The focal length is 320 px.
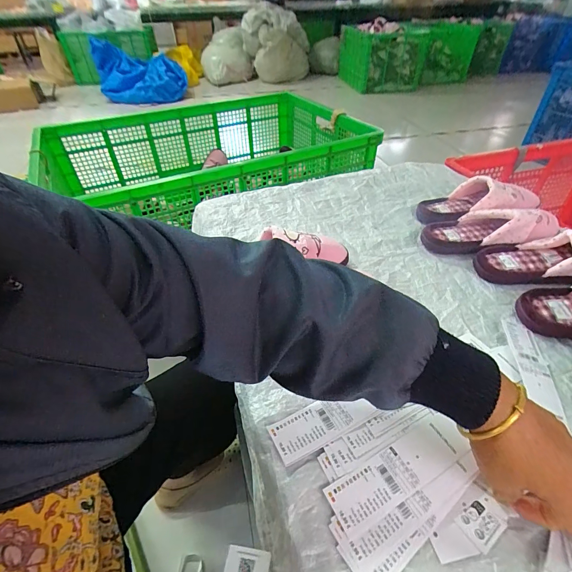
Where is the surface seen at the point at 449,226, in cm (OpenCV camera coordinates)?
(30.8, -11.1, 61.1)

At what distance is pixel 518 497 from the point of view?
0.30 meters

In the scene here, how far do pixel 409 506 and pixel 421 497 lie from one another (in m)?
0.01

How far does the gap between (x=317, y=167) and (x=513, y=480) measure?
960 millimetres

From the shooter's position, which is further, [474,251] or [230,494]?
[230,494]

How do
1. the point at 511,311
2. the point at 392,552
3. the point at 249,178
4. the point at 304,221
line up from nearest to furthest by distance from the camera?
1. the point at 392,552
2. the point at 511,311
3. the point at 304,221
4. the point at 249,178

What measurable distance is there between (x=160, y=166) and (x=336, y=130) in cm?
70.6

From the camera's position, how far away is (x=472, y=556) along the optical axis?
0.28m

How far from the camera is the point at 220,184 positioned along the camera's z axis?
87.5 cm

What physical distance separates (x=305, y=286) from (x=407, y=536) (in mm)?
241

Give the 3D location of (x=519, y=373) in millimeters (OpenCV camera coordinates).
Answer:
(287, 108, 399)

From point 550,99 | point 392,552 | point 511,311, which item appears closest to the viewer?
point 392,552

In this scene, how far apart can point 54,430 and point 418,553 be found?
0.984ft

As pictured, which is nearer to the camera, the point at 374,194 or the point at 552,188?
the point at 374,194

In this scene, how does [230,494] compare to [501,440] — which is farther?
[230,494]

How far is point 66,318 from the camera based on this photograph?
16.3 cm

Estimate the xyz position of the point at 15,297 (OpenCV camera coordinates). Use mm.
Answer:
(-117, 5, 140)

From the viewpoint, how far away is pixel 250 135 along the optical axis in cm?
151.0

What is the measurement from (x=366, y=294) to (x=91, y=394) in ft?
0.66

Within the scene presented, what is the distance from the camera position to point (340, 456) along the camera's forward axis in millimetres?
332

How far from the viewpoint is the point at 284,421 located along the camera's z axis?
36.2cm

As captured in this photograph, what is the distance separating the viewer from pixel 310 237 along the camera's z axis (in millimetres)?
512

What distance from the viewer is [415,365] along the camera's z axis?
24.1 cm
